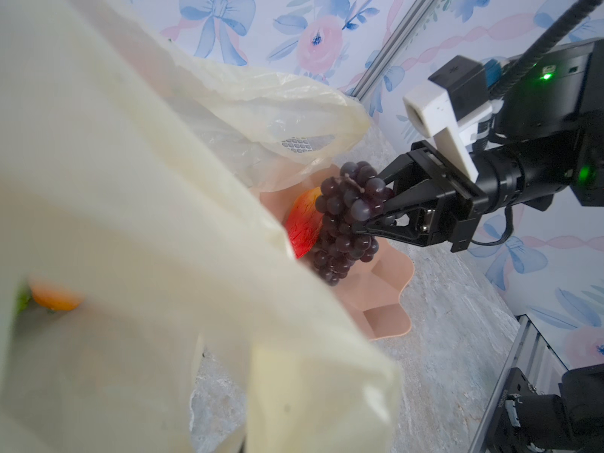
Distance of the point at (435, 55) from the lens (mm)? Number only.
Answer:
705
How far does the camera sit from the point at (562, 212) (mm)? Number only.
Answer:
588
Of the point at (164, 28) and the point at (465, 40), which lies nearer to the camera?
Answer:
point at (164, 28)
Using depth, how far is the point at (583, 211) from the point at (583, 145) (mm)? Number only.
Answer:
468
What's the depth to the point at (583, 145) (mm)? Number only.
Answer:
240
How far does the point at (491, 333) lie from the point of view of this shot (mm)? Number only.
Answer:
537
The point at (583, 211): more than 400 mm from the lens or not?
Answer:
Yes
